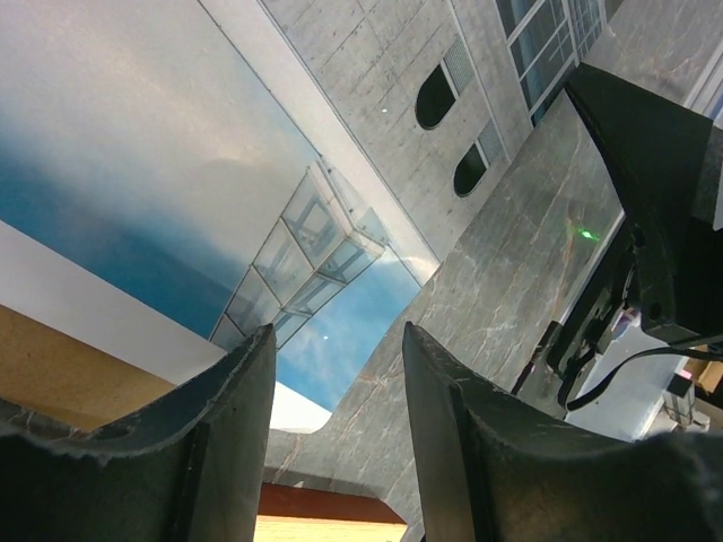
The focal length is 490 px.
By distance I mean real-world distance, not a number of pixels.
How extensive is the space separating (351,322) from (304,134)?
72 mm

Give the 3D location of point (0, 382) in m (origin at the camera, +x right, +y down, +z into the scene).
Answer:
(-0.080, 0.025, 0.105)

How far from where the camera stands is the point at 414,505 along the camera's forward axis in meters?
0.282

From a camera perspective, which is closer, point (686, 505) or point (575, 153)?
point (686, 505)

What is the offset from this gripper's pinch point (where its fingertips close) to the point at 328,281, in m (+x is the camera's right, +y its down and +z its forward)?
(-0.004, -0.015, 0.013)

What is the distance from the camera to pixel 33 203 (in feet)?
0.316

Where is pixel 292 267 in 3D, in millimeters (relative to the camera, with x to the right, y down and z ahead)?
(-21, -1, 149)

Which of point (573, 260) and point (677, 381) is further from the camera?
point (677, 381)

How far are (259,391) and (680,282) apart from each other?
17.2 cm

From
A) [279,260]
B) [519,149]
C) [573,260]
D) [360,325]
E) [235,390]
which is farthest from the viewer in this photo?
[573,260]

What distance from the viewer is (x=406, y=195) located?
0.568ft

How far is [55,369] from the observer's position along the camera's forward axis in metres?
0.112

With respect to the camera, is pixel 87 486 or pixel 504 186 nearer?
pixel 87 486

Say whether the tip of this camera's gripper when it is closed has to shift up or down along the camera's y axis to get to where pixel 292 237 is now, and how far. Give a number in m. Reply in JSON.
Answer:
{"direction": "up", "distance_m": 0.029}

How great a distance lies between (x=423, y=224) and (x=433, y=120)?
0.038 meters

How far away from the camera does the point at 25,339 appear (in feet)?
0.346

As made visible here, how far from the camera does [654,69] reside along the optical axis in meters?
0.289

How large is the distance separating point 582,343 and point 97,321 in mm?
325

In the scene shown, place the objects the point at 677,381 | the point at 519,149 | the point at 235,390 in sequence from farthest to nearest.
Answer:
the point at 677,381, the point at 519,149, the point at 235,390

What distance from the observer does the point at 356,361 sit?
0.617ft

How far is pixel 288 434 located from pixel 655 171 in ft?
0.603

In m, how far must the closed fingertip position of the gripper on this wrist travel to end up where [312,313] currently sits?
0.017

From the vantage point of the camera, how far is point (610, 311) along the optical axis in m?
0.361

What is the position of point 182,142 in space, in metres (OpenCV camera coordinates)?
(-0.042, -0.030, 0.112)

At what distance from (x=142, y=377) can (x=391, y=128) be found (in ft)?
0.342

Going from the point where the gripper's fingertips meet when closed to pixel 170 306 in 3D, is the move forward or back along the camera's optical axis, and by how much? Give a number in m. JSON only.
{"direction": "back", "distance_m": 0.023}

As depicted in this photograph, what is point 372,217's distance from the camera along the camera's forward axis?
165 mm
